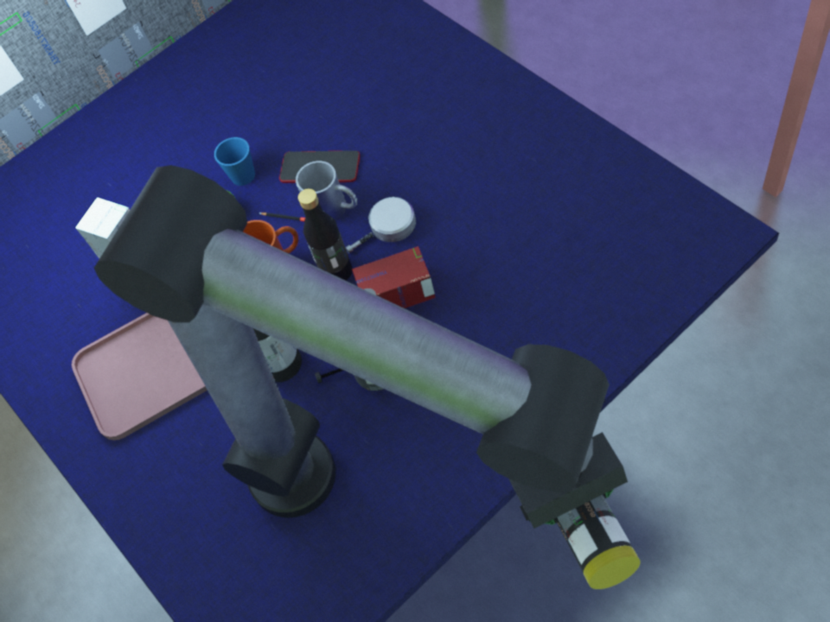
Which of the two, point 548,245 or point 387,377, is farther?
point 548,245

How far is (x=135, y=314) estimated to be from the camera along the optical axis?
183.2cm

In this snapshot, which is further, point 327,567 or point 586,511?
point 327,567

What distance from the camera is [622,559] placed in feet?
3.731

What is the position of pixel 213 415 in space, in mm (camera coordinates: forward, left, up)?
(1698, 351, -183)

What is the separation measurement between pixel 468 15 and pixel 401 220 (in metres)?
1.809

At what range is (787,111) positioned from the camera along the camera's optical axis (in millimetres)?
2545

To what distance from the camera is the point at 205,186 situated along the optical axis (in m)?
0.967

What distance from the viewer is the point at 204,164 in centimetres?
199.6

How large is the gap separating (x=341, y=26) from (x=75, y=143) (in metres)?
0.626

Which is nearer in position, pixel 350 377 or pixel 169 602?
pixel 169 602

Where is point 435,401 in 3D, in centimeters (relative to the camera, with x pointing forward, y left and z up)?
(100.1, -2.1, -9.3)

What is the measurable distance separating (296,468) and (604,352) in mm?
555

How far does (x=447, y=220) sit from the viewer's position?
6.024ft

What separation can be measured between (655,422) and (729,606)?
19.11 inches

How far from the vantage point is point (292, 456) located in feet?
4.795

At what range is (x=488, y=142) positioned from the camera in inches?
75.49
